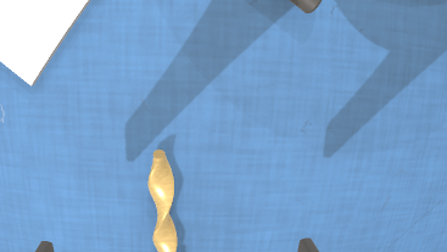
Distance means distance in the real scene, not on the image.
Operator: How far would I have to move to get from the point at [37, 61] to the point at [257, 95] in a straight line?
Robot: About 8.6 centimeters.
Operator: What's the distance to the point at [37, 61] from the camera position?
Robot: About 11.5 centimeters.
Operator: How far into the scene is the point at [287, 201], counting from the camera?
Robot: About 14.8 centimeters.
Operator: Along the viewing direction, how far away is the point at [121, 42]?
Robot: About 12.1 centimeters.
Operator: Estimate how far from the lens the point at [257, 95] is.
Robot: About 13.4 centimeters.
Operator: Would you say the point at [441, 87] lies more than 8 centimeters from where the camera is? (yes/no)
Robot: Yes.
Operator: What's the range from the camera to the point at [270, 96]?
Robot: About 13.4 centimeters.
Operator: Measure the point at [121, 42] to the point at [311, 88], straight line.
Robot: About 7.6 centimeters.
